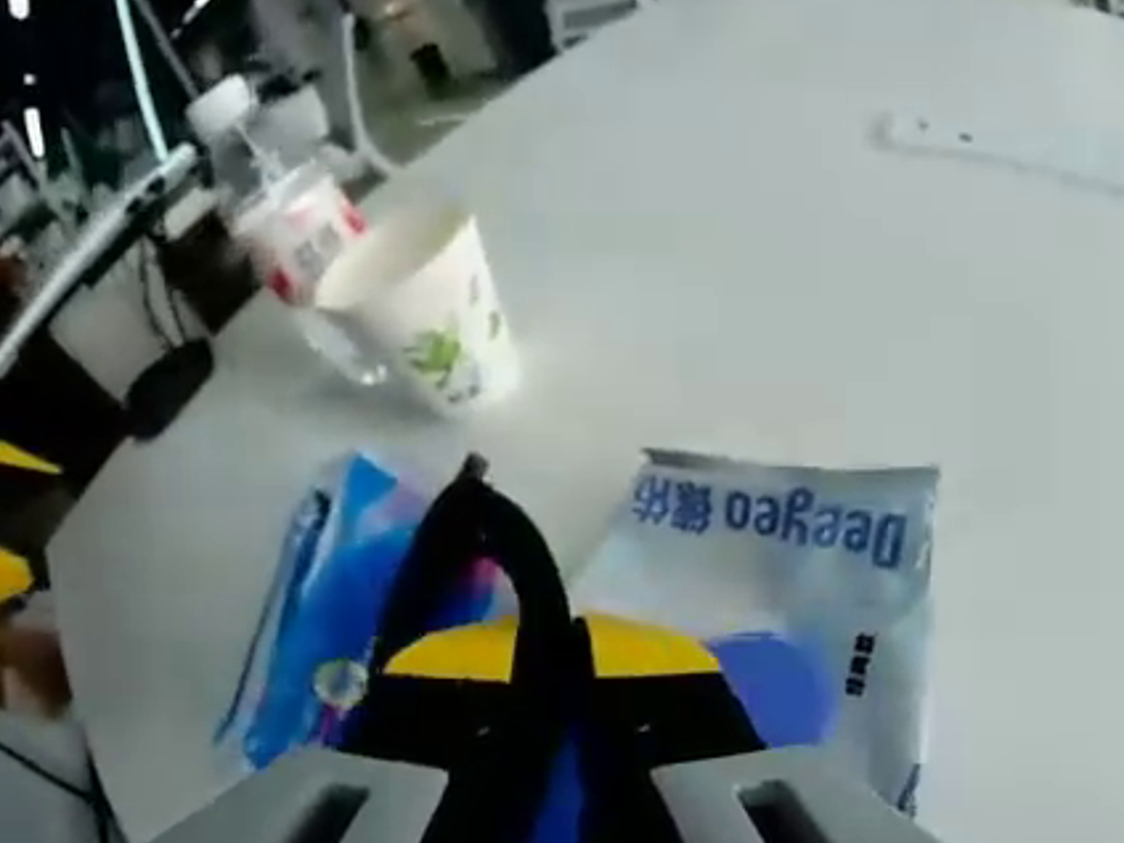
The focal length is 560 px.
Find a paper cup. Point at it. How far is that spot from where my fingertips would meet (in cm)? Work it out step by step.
Where the fingertips would meet: at (580, 594), depth ≈ 12.8 cm
Paper cup: at (409, 290), depth ≈ 20.2 cm
Forward = object depth − fingertip depth = 20.2 − 12.8 = 7.4 cm
Right of the fingertips ≈ -5.7 cm
Down from the fingertips ≈ -8.3 cm
Distance = √(forward² + right² + down²) = √(7.4² + (-5.7)² + (-8.3)²) = 12.5 cm
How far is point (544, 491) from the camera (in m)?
0.211
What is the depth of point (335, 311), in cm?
20.7
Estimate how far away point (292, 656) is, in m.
0.164
